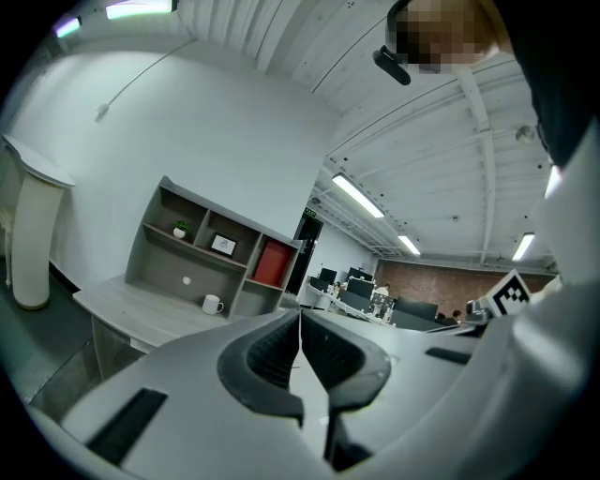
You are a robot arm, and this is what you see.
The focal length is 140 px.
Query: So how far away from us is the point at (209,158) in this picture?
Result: about 75 centimetres
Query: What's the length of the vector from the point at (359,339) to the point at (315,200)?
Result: about 295 centimetres
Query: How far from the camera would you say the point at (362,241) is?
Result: about 468 centimetres
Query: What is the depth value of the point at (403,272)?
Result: about 442 centimetres
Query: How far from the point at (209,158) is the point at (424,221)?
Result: about 383 centimetres
